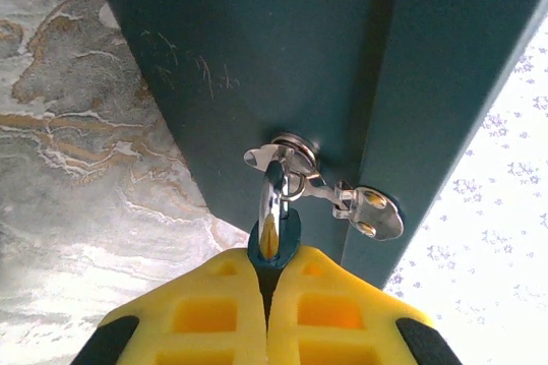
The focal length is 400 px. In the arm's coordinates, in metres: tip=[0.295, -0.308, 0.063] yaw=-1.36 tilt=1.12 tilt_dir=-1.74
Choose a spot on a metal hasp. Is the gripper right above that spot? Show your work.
Metal hasp: pixel (337, 191)
Where the gripper would land: (111, 196)
Offset right in the picture: about 0.016 m
Offset up in the picture: about 0.019 m
Picture right, in the arm's axes = (cos(yaw), sin(yaw)) = (cos(-1.36), sin(-1.36)) = (0.209, -0.978)
Picture up, in the arm's axes = (-sin(yaw), cos(yaw)) = (0.978, 0.209)
Move = offset right * picture right + offset up * picture up = 0.016 * (0.209, -0.978) + 0.019 * (0.978, 0.209) = (0.022, -0.012) m
Target = tip + move = (0.295, -0.308) + (0.022, -0.012) = (0.317, -0.320) m
Distance to move = sqrt(0.022^2 + (-0.012)^2) = 0.025 m
Lined up (within 0.02 m)? 0.025 >= 0.02, so no
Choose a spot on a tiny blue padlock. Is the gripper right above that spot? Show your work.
Tiny blue padlock: pixel (275, 250)
Where the gripper would land: (111, 196)
Offset right in the picture: about 0.000 m
Offset up in the picture: about 0.014 m, ignoring height (the point only appears below the landing spot because of the viewpoint)
Picture right, in the arm's axes = (cos(yaw), sin(yaw)) = (cos(-1.36), sin(-1.36)) = (0.209, -0.978)
Picture up, in the arm's axes = (-sin(yaw), cos(yaw)) = (0.978, 0.209)
Move = offset right * picture right + offset up * picture up = 0.000 * (0.209, -0.978) + 0.014 * (0.978, 0.209) = (0.014, 0.003) m
Target = tip + move = (0.295, -0.308) + (0.014, 0.003) = (0.309, -0.305) m
Distance to move = sqrt(0.014^2 + 0.003^2) = 0.014 m
Lined up (within 0.02 m)? 0.014 < 0.02, so yes
